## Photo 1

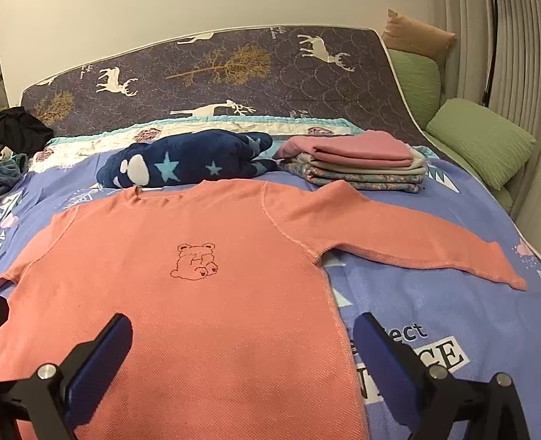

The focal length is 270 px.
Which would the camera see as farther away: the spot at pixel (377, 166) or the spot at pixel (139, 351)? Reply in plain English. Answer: Of the spot at pixel (377, 166) and the spot at pixel (139, 351), the one farther from the camera is the spot at pixel (377, 166).
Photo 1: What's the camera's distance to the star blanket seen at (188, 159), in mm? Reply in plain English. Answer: Looking through the camera, the star blanket seen at (188, 159) is about 434 mm away.
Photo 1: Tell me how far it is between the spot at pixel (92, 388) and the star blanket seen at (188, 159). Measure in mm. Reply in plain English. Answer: The estimated distance from the star blanket seen at (188, 159) to the spot at pixel (92, 388) is 412 mm.
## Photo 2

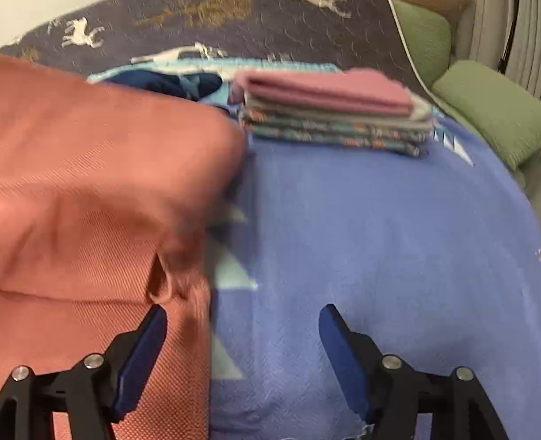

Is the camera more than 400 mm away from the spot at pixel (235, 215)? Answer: Nope
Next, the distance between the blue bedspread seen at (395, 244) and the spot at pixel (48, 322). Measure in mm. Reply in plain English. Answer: The Euclidean distance from the blue bedspread seen at (395, 244) to the spot at pixel (48, 322) measures 231 mm.
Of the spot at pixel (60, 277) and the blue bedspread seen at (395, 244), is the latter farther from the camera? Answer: Yep
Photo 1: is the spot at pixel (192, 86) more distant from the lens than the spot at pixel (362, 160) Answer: Yep
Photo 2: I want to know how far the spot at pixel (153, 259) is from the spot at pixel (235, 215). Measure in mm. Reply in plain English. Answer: The distance from the spot at pixel (153, 259) to the spot at pixel (235, 215) is 69 mm.
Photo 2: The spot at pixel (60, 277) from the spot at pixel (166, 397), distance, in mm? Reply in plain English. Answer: The distance of the spot at pixel (60, 277) from the spot at pixel (166, 397) is about 92 mm.
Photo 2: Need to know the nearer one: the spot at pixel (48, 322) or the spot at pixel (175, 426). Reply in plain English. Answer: Of the spot at pixel (48, 322) and the spot at pixel (175, 426), the camera is closer to the spot at pixel (175, 426).
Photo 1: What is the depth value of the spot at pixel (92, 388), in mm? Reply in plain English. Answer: Relative to the camera, the spot at pixel (92, 388) sits at a depth of 61 mm.
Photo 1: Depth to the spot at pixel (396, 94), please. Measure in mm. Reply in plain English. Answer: The distance between the lens and the spot at pixel (396, 94) is 1047 mm.
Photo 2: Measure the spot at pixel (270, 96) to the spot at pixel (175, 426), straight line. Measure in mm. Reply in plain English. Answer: Measured in 3D, the distance from the spot at pixel (270, 96) to the spot at pixel (175, 426) is 254 mm.
